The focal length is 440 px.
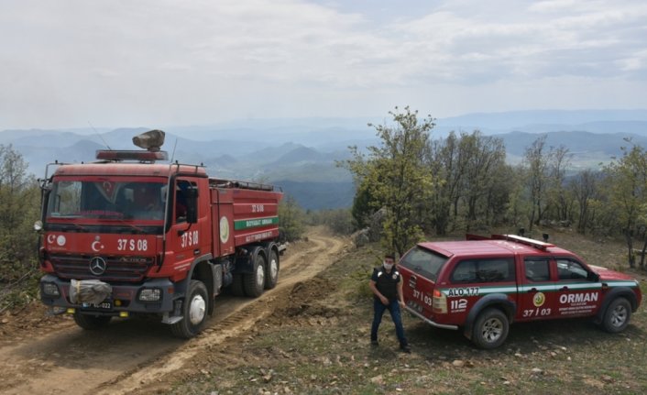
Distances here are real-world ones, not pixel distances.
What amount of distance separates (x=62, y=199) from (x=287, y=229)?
1192 inches

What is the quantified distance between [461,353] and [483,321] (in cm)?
69

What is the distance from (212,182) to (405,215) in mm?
5045

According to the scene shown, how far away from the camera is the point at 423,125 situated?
11.1m

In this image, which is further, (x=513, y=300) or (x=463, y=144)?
(x=463, y=144)

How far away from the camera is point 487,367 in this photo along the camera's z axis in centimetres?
712

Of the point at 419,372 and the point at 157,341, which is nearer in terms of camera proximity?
the point at 419,372

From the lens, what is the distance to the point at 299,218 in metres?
45.8

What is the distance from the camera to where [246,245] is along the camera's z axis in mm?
12719

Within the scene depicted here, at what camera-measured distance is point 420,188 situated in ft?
37.0

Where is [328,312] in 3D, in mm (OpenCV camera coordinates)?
(118, 2704, 10367)

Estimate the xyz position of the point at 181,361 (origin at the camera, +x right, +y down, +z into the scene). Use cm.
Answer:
(-244, 283, 764)

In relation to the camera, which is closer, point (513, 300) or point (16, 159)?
point (513, 300)

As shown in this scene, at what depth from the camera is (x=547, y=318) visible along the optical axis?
8586 mm

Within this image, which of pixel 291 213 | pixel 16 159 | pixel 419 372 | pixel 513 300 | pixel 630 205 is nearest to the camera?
pixel 419 372

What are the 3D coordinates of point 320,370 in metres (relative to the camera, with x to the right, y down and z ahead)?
(-0.05, 2.72, 6.94)

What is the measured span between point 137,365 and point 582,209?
36171 millimetres

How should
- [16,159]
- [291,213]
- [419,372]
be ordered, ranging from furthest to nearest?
[291,213] > [16,159] > [419,372]

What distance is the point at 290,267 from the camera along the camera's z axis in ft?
64.1

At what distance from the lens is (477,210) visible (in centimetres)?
3127

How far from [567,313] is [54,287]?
31.7ft

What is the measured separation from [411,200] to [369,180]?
4.43 feet

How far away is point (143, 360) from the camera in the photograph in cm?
768
